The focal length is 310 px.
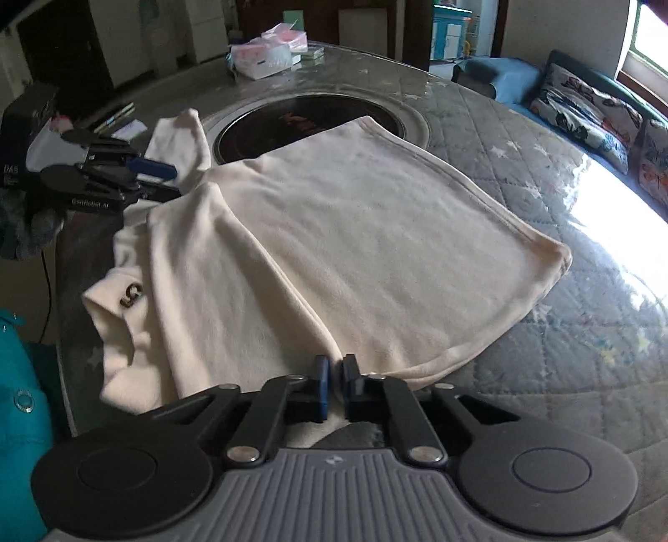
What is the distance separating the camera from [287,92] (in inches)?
17.50

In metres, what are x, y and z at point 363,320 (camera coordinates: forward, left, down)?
(0.201, -0.019, 0.021)

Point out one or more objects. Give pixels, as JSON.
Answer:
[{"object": "teal cloth", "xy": [21, 417]}]

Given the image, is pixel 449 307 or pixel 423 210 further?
pixel 423 210

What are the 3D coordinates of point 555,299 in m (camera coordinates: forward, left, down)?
(0.208, -0.182, 0.008)

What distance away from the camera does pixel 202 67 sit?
2.061 feet

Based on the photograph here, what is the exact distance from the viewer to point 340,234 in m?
0.244

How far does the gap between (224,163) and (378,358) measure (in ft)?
0.938

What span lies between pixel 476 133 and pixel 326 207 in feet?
0.855

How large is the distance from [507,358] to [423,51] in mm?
2858

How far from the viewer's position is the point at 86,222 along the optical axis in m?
0.287

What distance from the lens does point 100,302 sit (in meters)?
0.182

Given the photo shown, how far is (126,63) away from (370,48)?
3.548 m

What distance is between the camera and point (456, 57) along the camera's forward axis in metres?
2.696

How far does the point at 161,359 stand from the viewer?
0.177 m

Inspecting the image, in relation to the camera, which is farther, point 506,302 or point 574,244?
point 574,244

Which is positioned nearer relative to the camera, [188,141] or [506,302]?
[506,302]

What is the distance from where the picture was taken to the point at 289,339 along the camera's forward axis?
18.7 cm
